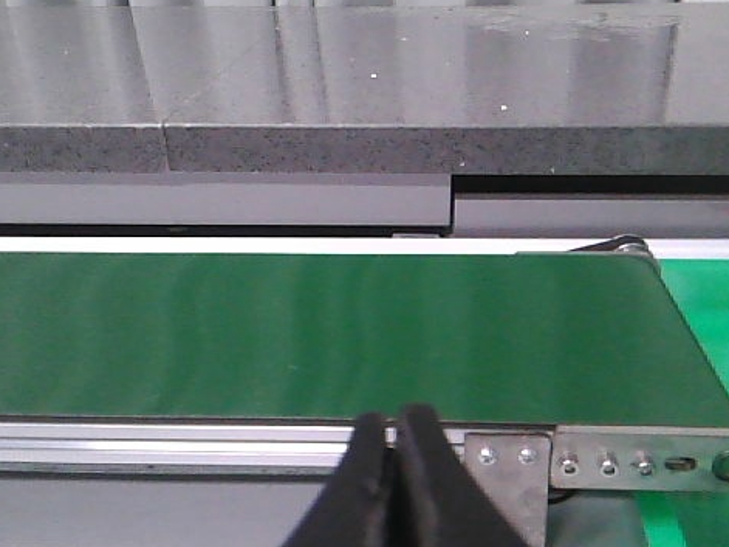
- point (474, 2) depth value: 116 centimeters.
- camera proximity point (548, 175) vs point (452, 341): Point (452, 341).
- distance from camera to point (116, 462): 32 centimeters.
